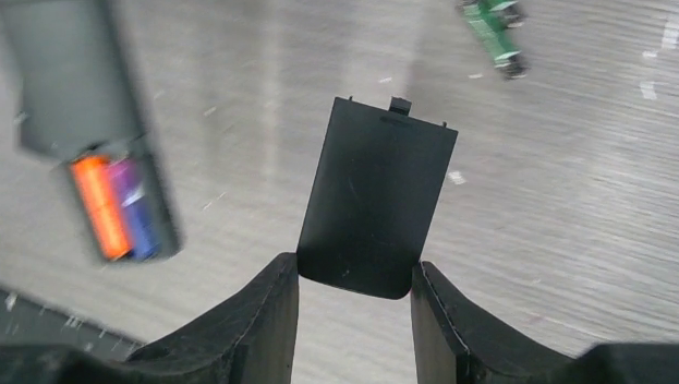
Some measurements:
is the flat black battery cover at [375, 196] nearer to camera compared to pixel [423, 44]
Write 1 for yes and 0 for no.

1

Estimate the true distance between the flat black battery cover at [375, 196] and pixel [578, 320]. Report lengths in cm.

17.1 cm

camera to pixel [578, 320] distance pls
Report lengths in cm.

24.1 cm

